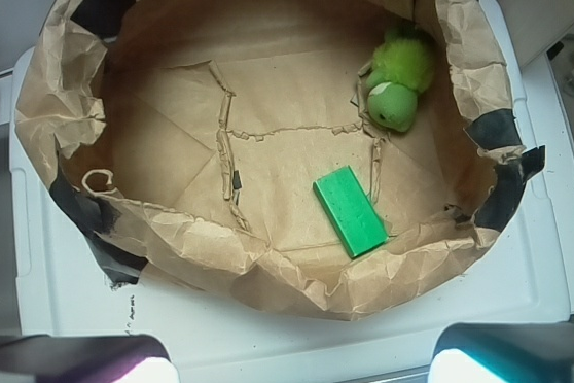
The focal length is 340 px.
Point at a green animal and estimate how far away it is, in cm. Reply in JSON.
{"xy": [403, 61], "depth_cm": 22.3}
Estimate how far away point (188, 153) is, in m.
0.250
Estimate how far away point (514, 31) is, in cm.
25.9
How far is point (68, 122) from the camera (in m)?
0.155
